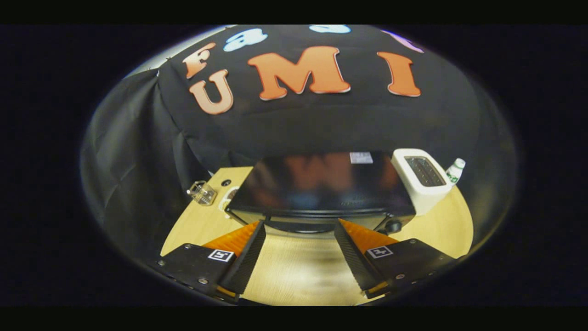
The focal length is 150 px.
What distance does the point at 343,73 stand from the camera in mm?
446

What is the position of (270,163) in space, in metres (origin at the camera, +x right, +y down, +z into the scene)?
(-0.086, -0.027, 0.461)

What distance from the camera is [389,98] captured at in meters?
0.47

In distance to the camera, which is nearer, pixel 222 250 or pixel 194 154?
pixel 222 250

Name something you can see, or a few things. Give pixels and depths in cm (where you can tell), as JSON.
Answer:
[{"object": "pale curved bar", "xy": [298, 228]}, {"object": "clear glass container", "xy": [201, 192]}, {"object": "dark knob", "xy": [393, 225], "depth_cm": 23.7}, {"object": "white plate", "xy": [226, 201]}, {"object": "wooden table", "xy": [298, 271], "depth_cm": 31.5}, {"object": "black toaster oven", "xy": [321, 186], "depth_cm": 33.7}]

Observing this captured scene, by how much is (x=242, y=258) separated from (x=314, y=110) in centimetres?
64.4

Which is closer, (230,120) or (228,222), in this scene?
(228,222)

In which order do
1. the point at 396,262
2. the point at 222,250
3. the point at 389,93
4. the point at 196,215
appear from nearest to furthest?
the point at 396,262 < the point at 222,250 < the point at 389,93 < the point at 196,215

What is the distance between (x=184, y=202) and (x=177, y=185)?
0.568ft

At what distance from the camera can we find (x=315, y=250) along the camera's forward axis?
36.2 centimetres

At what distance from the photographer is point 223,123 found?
749mm

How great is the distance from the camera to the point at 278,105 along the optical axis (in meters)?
0.61

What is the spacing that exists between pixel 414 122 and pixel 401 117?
0.08m

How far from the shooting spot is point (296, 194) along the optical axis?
33.2 centimetres

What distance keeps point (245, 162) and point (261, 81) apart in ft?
1.94

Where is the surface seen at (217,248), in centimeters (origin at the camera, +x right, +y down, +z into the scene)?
(-5.8, 6.4, 8.3)

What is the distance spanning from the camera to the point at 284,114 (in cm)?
64.2

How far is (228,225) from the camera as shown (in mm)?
514
